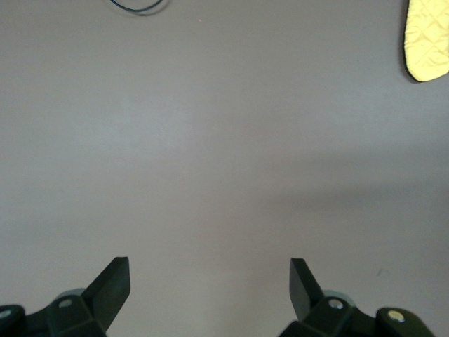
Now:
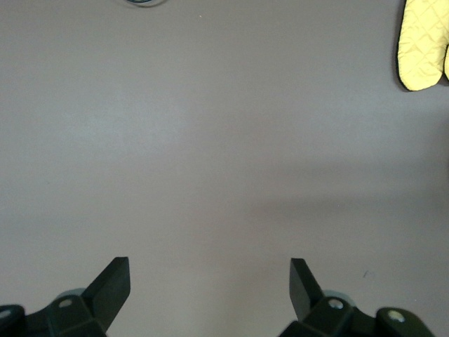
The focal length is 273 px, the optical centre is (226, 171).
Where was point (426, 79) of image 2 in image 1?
[436, 69]
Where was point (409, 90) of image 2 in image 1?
[418, 81]
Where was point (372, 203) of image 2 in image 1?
[383, 199]
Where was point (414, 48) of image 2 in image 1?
[422, 37]
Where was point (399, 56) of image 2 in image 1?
[406, 46]
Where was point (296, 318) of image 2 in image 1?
on the gripper
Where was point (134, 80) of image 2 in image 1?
[138, 87]
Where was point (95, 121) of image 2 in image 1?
[102, 130]
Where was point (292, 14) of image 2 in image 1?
[291, 11]
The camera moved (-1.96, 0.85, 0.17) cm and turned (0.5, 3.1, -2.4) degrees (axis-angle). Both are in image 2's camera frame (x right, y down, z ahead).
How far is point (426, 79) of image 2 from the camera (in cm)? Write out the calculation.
Match in image 1: (436, 69)
Lens distortion: small
Without the rotation = (436, 69) rotated by (-0.5, -3.1, 2.4) degrees = (417, 84)
Shift in x = 417 - 426 = -9 px, too small to triangulate
Depth ≈ 57.2 cm
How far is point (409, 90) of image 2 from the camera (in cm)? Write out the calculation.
Match in image 1: (418, 81)
Lens distortion: small
Without the rotation = (418, 81) rotated by (-0.5, -3.1, 2.4) degrees = (400, 94)
Shift in x = 400 - 409 = -9 px, too small to triangulate
Depth ≈ 58.7 cm
